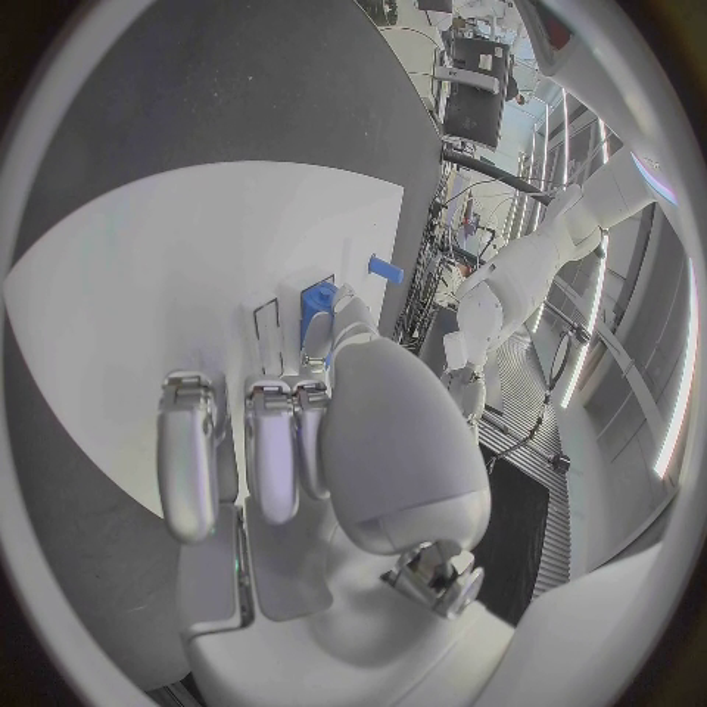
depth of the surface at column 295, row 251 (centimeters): 13
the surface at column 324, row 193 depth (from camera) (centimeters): 14
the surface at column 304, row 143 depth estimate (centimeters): 10
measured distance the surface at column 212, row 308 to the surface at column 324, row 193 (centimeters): 11
